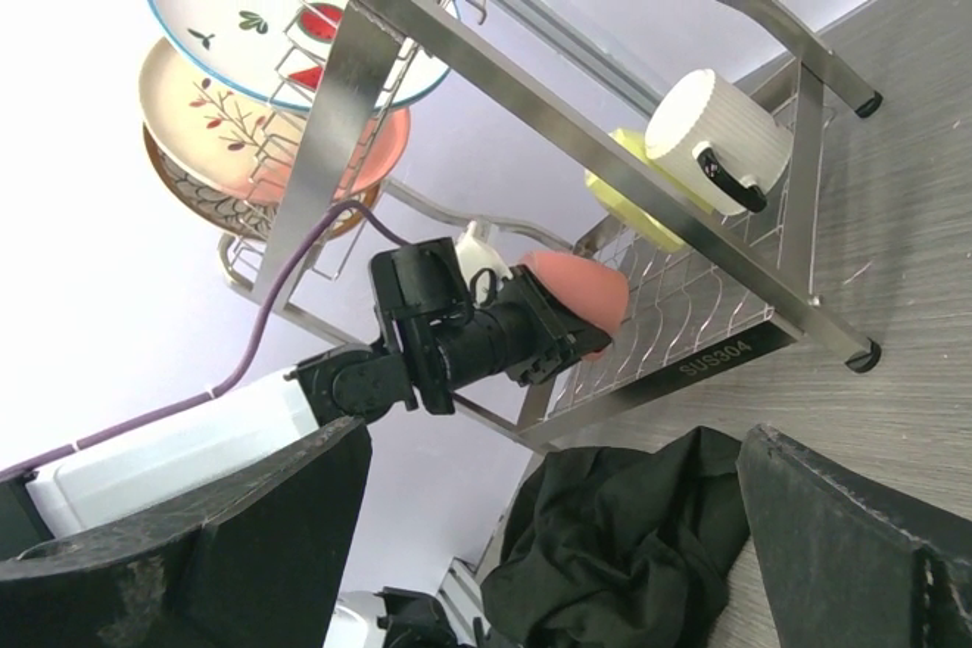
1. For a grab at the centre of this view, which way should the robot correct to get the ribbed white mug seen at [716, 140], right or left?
right
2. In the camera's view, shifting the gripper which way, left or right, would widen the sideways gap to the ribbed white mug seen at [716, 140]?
left
